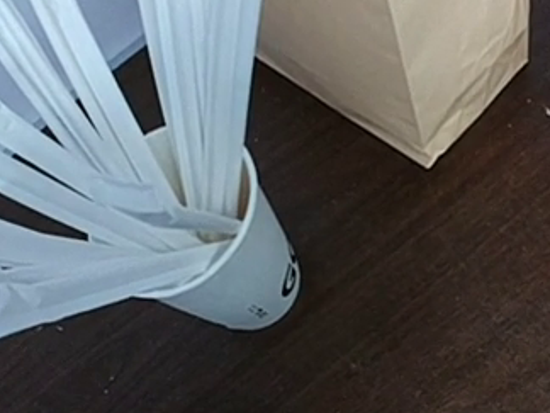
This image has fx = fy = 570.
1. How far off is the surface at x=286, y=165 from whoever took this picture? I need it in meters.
0.381 m
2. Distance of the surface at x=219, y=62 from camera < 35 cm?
yep
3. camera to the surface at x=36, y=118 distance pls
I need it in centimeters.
51.2 cm
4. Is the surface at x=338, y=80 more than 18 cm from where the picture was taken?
yep
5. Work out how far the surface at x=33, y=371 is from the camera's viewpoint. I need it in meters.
0.381 m
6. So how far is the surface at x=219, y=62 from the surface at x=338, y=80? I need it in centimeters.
13.5 cm
